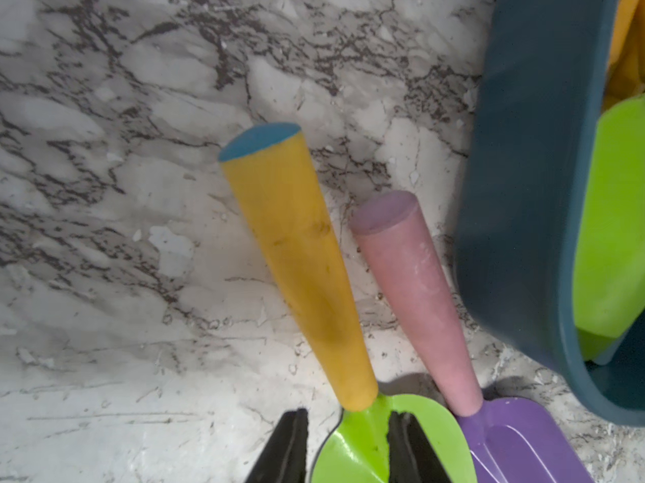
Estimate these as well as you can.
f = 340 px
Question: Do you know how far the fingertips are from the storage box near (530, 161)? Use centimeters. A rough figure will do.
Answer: ~10 cm

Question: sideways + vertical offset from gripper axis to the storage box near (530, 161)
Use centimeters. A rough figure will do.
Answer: 6 cm right and 6 cm up

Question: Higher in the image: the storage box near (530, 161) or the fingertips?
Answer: the storage box near (530, 161)

